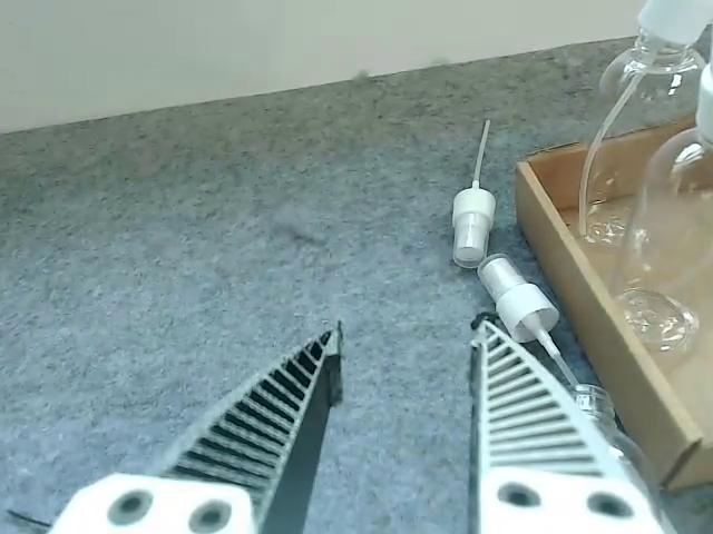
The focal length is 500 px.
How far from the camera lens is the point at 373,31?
15.56 inches

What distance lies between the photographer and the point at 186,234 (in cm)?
32.1

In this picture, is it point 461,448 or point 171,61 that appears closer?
point 461,448

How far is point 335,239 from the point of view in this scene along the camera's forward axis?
294 mm

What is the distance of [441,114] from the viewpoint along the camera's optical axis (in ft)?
1.194

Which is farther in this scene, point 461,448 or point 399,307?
point 399,307

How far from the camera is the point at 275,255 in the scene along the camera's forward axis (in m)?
0.294

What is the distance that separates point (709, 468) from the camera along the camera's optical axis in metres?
0.168

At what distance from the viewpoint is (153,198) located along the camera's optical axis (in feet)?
1.159

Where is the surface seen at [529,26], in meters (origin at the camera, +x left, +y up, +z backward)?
(-0.134, 0.186, -0.389)

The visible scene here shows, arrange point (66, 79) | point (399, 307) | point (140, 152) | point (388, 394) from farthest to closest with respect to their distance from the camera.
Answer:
point (66, 79) > point (140, 152) > point (399, 307) > point (388, 394)

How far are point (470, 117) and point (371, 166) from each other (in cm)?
8.2

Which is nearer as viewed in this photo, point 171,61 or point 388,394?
point 388,394

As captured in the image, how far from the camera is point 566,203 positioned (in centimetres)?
27.1

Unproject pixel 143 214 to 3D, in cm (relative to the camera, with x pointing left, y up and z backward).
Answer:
(14.5, 3.6, -34.3)

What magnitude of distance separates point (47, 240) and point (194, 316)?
0.477 feet

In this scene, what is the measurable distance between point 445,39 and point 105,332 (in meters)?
0.323

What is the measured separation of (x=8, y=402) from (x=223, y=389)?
0.115 meters

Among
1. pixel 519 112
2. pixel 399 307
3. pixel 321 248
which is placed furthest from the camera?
pixel 519 112

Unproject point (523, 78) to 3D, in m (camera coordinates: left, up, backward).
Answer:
(-0.125, 0.141, -0.377)

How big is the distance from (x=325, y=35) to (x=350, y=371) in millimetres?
285

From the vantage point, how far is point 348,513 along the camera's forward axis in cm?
19.2

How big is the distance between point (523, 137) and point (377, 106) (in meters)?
0.115
